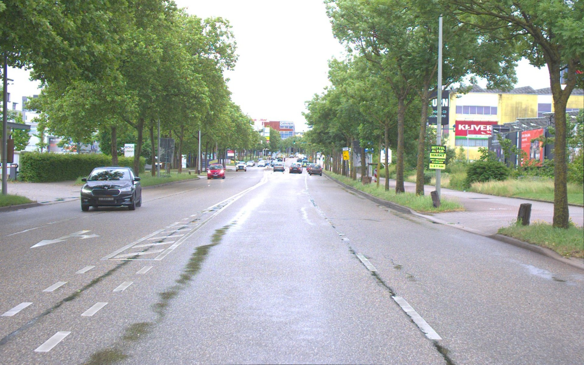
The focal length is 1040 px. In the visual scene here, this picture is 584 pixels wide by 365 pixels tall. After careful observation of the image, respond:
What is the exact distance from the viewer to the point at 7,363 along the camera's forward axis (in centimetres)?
784

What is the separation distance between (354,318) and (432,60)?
32.0 meters

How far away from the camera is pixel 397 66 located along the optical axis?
52122 mm

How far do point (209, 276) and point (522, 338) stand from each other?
5812 millimetres

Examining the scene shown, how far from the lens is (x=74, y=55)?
28.0 m

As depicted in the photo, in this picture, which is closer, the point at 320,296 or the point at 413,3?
the point at 320,296

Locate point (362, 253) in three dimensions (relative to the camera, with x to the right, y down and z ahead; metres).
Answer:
(1.26, 1.29, 18.08)

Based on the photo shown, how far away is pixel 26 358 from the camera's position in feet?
26.8

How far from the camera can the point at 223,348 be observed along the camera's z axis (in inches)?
340

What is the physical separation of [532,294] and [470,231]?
1316cm

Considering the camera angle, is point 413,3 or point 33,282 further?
point 413,3

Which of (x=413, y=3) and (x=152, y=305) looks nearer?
(x=152, y=305)

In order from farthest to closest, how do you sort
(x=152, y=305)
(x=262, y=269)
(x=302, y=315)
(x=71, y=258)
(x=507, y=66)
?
(x=507, y=66), (x=71, y=258), (x=262, y=269), (x=152, y=305), (x=302, y=315)

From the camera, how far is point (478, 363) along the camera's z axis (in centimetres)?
817

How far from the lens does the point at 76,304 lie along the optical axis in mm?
11232

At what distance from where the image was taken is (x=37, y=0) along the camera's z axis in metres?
25.3

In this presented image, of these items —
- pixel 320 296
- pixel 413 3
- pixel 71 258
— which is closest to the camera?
pixel 320 296

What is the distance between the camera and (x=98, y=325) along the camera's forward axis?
981cm

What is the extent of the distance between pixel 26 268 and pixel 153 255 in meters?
2.55

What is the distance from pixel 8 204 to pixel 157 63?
2766 centimetres

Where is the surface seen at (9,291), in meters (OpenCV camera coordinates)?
(-3.32, 1.33, 12.33)

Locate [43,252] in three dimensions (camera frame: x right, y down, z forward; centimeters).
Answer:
(-411, 123, 1735)

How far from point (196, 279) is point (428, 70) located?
95.1 feet
